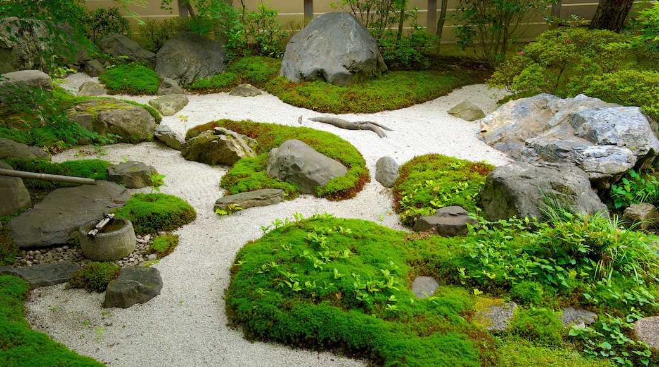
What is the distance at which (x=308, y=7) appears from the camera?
13359 mm

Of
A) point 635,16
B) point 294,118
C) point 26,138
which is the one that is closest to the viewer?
point 26,138

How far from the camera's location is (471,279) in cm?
474

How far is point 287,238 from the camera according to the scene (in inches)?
206

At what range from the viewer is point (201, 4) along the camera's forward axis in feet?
39.4

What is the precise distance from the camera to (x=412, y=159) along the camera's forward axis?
7.76m

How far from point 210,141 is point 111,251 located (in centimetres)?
295

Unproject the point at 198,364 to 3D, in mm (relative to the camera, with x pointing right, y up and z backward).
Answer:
(-1105, -1527, -3873)

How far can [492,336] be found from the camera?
403 centimetres

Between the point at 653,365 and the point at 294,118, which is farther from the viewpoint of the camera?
the point at 294,118

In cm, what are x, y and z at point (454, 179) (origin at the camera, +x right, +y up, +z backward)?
(185, 6, -677)

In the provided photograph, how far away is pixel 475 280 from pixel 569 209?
1.72m

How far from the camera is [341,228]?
17.6 feet

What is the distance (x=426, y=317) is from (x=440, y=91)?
8069 mm

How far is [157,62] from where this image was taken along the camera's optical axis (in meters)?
11.9

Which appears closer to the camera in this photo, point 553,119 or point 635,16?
point 553,119

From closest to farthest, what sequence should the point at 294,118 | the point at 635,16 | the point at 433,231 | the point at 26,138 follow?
the point at 433,231, the point at 26,138, the point at 294,118, the point at 635,16

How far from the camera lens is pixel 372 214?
21.1 feet

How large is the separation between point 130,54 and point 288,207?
8392 millimetres

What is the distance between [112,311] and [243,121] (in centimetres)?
517

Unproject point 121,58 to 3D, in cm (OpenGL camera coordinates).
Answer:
(-550, 331, -1212)

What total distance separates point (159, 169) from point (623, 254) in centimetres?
645

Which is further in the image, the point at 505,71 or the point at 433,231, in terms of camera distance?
the point at 505,71
